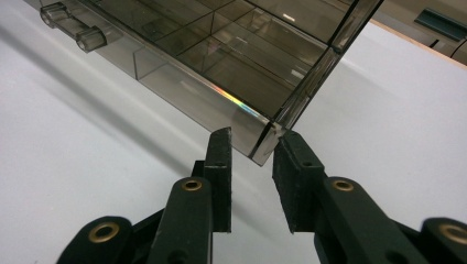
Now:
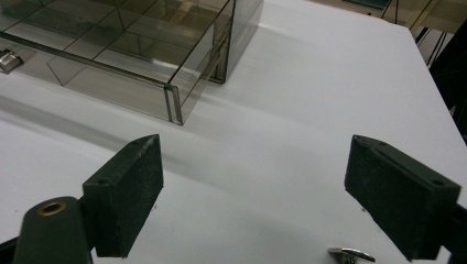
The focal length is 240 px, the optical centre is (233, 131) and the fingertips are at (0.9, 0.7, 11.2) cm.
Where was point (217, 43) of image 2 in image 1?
[308, 92]
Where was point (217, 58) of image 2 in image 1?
[302, 106]
